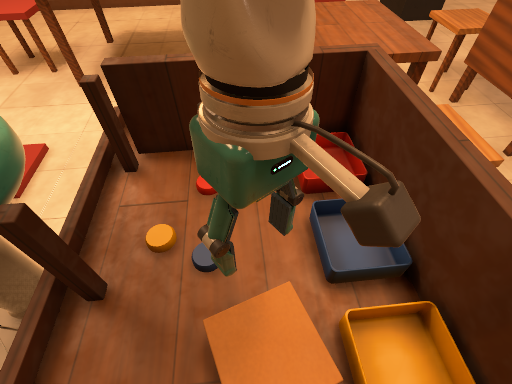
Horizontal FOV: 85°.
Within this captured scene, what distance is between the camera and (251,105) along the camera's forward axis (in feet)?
0.437

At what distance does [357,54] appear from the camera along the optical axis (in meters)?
0.505

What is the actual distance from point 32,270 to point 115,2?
4.361 metres

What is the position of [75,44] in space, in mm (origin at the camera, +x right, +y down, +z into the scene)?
(-2022, -1652, 3119)

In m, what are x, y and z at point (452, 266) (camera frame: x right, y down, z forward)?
(0.238, 0.090, 0.337)

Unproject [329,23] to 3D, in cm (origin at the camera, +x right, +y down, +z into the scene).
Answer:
(38.3, -87.8, 145.0)

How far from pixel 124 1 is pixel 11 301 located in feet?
14.439

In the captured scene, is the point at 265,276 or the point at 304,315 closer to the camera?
the point at 304,315

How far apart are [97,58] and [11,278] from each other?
107.60 inches

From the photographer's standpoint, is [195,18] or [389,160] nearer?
[195,18]

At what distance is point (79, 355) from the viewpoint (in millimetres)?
365

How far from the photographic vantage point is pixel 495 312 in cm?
28.3

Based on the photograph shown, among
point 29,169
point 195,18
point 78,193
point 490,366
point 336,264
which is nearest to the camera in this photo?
point 195,18

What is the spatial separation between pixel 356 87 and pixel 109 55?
317.6cm

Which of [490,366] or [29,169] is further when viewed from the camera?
[29,169]

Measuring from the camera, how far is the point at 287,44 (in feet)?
0.410

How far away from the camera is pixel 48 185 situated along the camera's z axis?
170.3 cm

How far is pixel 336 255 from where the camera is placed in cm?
45.2

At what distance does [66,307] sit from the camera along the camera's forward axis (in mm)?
406

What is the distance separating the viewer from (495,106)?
2.205 metres

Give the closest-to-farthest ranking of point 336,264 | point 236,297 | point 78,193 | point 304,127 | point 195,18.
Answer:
point 195,18, point 304,127, point 236,297, point 336,264, point 78,193

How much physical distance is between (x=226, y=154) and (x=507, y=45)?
1.339m

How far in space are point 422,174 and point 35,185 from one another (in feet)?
6.759
